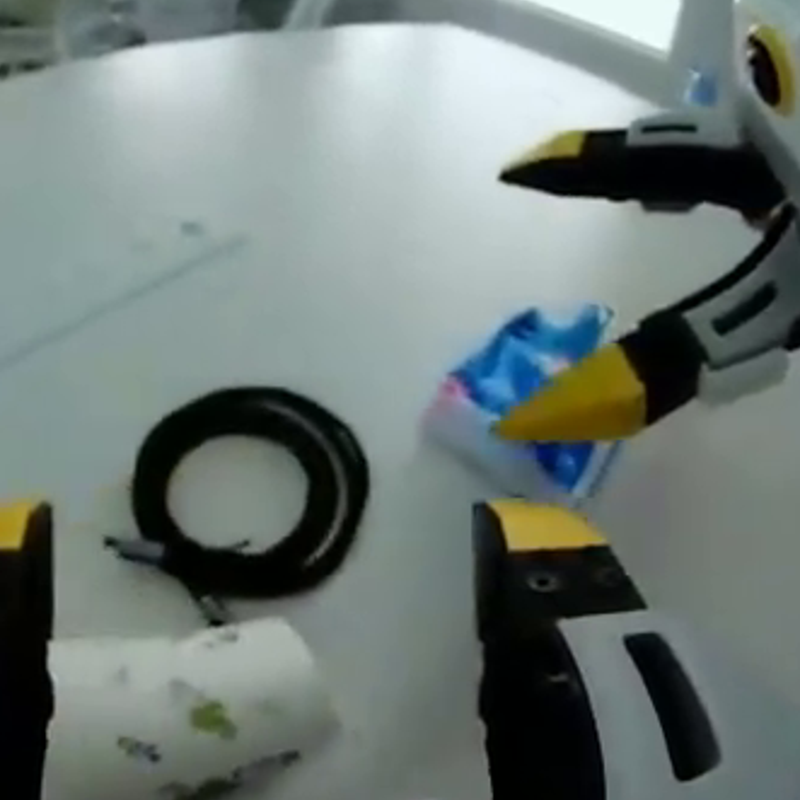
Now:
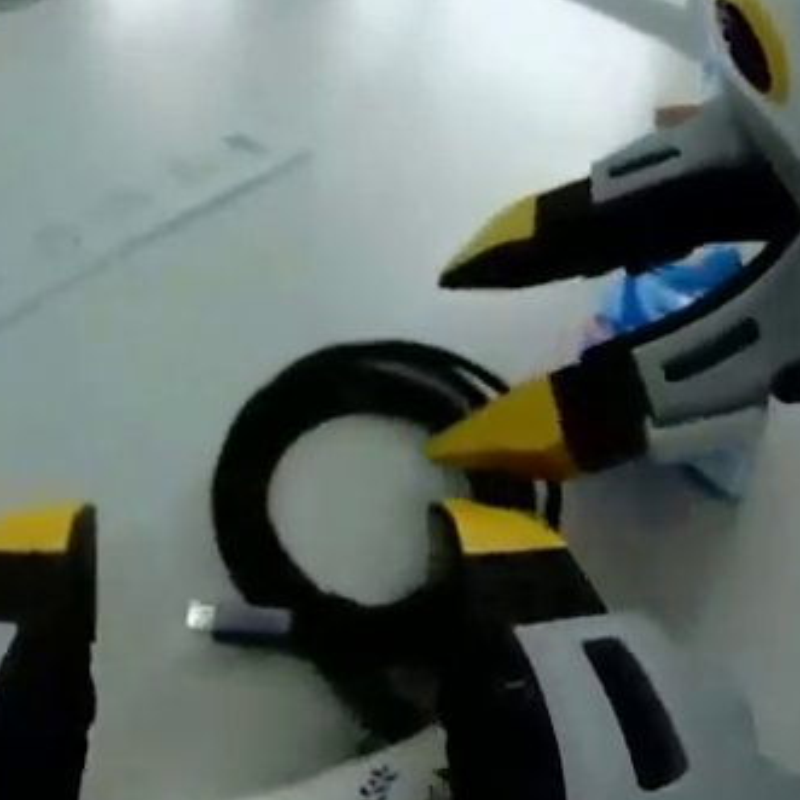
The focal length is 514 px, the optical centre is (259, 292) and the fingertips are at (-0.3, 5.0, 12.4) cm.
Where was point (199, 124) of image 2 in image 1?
[200, 187]
